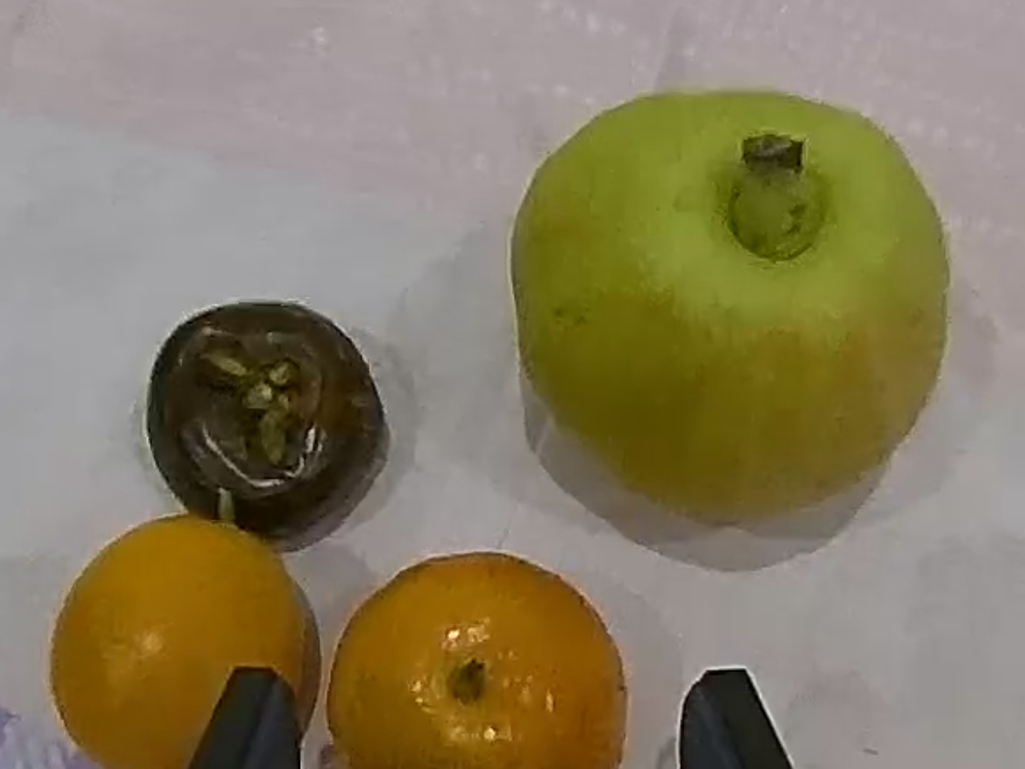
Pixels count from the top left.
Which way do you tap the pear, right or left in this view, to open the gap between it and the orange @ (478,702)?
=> right
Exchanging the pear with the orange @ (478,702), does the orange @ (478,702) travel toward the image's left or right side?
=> right
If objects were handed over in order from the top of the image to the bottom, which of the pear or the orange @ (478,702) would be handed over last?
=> the orange
